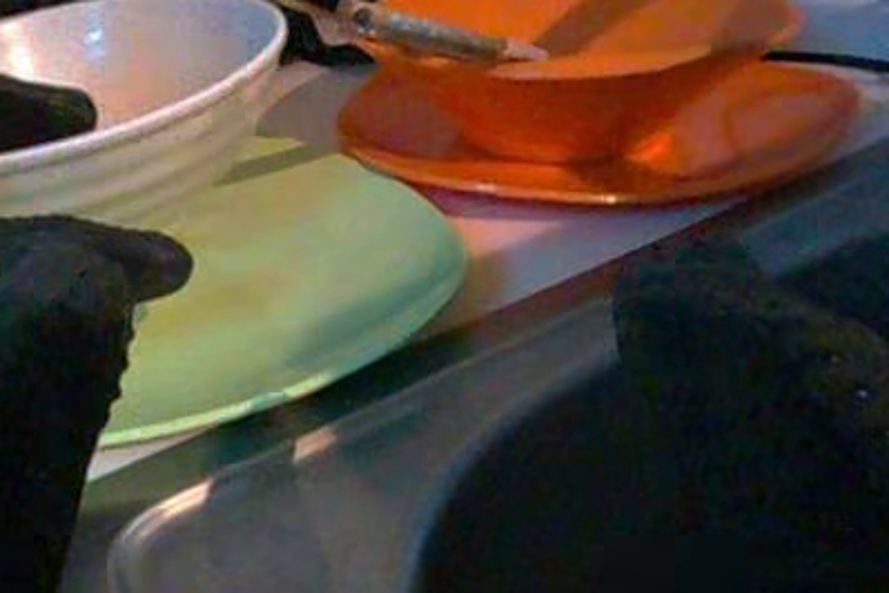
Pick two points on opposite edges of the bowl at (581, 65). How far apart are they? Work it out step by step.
Physical span ≈ 13.4 cm
Endpoints: (382, 65), (740, 65)
Span in the image = 740 - 382 = 358 px
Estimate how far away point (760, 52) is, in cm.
33.3
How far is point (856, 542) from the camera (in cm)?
6.5
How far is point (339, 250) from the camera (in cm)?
31.7
